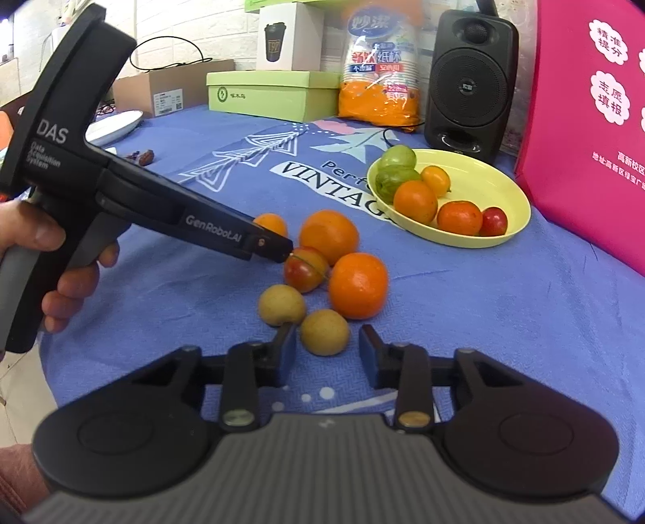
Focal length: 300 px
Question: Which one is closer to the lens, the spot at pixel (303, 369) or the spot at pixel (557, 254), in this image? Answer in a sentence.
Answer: Pretty sure it's the spot at pixel (303, 369).

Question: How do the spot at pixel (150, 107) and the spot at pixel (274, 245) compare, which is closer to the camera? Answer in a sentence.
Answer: The nearer one is the spot at pixel (274, 245).

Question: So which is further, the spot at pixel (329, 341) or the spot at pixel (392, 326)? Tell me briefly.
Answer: Farther: the spot at pixel (392, 326)

